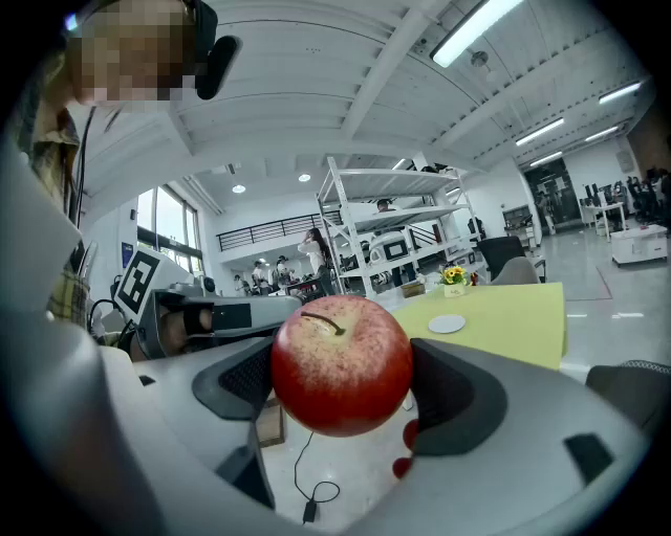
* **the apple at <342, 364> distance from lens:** 0.06 m
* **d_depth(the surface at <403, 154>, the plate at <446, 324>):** 1.69 m
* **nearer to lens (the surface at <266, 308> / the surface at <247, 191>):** the surface at <266, 308>
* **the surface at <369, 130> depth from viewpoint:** 1.90 m
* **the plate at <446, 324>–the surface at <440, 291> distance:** 0.49 m
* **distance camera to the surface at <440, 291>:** 0.97 m
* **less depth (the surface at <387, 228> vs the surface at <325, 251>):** the surface at <387, 228>
